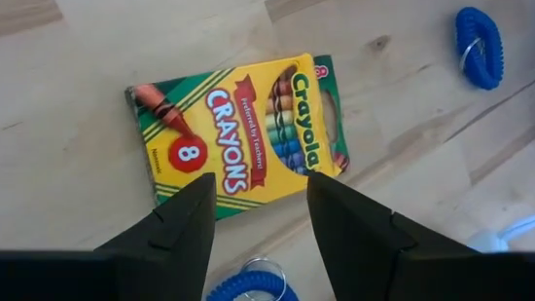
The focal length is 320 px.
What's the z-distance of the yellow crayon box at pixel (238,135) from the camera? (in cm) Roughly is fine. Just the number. 15
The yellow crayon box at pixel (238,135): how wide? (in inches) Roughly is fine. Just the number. 3
